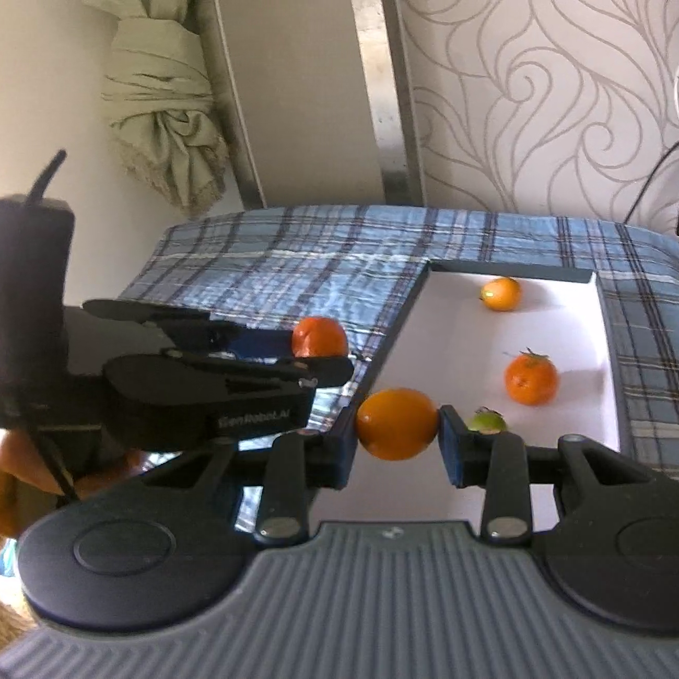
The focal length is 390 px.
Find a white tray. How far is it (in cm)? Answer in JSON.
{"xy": [454, 347], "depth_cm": 33.1}
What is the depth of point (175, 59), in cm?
50.9
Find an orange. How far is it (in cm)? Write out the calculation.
Pixel: (395, 420)
Edge pixels: (397, 388), (397, 460)
Apparent size = 460 − 388 = 72 px
Actual size ≈ 2.5 cm
Depth = focal length × actual size / apparent size = 390 × 2.5 / 72 = 13.5 cm
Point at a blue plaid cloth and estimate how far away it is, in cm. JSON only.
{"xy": [265, 267], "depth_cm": 51.9}
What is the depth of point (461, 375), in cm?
30.2
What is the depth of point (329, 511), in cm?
21.5
